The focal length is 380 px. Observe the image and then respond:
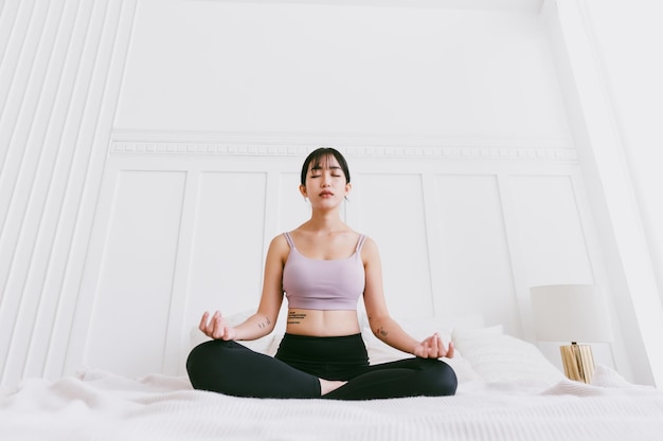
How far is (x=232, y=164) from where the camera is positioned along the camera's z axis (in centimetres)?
265

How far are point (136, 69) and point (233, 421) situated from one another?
299 cm

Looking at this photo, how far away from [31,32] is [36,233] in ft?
5.25

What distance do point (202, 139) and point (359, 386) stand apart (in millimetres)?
2206

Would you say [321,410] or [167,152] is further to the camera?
[167,152]

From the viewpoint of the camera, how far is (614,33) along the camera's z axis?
2355 millimetres

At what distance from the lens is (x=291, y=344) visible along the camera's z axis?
1231 millimetres

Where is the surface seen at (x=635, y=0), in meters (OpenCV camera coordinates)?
(1.75, -1.27, 2.20)

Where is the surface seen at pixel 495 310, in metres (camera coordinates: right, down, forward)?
(1.02, 0.56, 2.39)

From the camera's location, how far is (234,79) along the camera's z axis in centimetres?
288

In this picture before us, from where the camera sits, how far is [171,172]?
261cm

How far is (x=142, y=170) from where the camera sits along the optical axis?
8.52ft

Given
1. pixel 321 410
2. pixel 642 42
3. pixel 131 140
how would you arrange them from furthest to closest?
1. pixel 131 140
2. pixel 642 42
3. pixel 321 410

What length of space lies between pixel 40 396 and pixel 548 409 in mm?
988

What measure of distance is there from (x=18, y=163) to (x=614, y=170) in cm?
386

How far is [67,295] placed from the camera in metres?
2.26

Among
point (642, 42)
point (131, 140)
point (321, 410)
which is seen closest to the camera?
point (321, 410)

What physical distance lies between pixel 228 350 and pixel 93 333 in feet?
5.52

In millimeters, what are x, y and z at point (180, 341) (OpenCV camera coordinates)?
(-871, 697, 2211)

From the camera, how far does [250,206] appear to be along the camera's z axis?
2.54 m

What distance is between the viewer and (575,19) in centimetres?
278

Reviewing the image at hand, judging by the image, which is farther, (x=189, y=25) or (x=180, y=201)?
(x=189, y=25)

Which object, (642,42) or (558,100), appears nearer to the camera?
(642,42)
